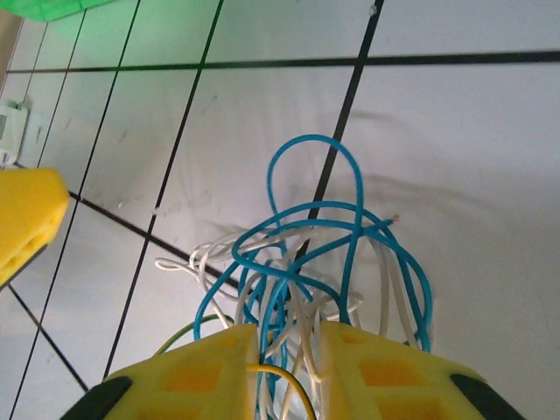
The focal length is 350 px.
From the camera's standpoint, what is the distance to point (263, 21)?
0.168m

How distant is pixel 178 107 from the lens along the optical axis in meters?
0.198

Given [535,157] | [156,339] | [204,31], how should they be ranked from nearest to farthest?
1. [535,157]
2. [156,339]
3. [204,31]

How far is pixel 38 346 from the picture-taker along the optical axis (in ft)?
0.822

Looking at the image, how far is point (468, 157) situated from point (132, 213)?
0.590 feet

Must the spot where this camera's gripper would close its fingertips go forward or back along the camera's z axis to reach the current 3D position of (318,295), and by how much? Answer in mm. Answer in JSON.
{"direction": "forward", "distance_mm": 24}

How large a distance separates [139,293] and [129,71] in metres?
0.156

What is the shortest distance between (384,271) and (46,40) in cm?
42.7

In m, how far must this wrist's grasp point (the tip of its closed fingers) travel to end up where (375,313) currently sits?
0.035

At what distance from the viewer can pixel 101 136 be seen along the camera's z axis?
250mm

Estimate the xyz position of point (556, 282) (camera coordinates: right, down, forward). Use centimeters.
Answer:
(7.0, 1.7, 8.7)

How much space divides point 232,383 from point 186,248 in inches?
4.52

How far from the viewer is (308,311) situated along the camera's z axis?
11.3cm

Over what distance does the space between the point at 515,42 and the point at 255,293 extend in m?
0.117

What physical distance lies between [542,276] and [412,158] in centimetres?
4.9

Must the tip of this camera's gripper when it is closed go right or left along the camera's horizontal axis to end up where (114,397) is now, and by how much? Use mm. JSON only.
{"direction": "left", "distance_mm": 30}

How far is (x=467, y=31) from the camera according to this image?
4.34 inches

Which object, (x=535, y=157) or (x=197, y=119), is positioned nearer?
(x=535, y=157)

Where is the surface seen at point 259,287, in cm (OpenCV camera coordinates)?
(-0.8, 2.8, 12.9)

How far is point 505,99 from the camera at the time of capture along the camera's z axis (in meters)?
0.101

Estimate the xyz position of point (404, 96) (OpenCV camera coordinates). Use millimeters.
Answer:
(43, -40, 119)

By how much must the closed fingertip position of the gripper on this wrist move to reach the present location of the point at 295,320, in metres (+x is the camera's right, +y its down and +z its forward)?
(0.003, 0.003, 0.028)

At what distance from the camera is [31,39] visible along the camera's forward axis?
39.9 cm

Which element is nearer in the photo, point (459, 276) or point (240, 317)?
point (459, 276)

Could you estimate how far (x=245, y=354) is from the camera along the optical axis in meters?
0.080

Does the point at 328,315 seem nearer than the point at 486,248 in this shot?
No

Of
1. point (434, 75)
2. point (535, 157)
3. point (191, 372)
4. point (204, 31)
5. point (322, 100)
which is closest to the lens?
point (191, 372)
